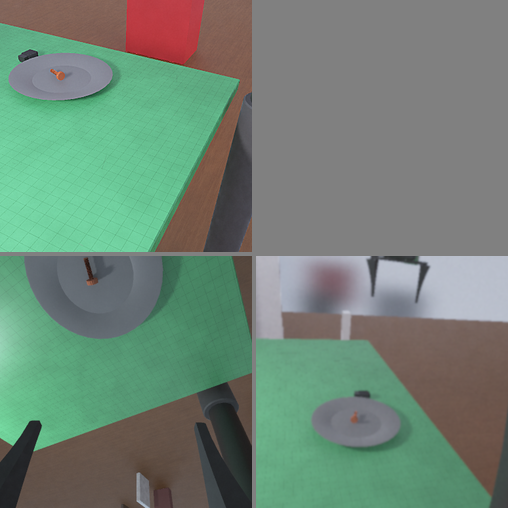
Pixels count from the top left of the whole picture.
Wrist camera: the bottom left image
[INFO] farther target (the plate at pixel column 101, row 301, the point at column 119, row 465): the point at column 119, row 465
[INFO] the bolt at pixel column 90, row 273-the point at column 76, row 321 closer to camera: the bolt at pixel column 90, row 273
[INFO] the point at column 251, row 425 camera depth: 1.7 metres
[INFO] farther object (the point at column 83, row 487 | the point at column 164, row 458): the point at column 83, row 487
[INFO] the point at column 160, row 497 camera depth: 2.5 metres
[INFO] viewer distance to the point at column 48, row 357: 0.5 metres
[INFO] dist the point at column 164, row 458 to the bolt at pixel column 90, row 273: 2.0 metres
